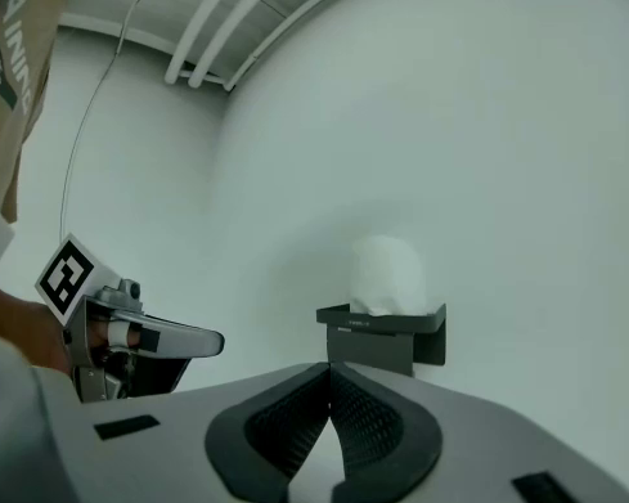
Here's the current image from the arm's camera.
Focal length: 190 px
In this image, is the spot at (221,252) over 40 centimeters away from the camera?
yes
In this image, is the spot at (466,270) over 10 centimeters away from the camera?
yes
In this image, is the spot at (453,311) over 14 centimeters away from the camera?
yes
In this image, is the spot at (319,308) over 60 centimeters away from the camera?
no
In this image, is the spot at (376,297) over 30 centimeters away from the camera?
no
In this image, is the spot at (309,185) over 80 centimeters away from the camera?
no
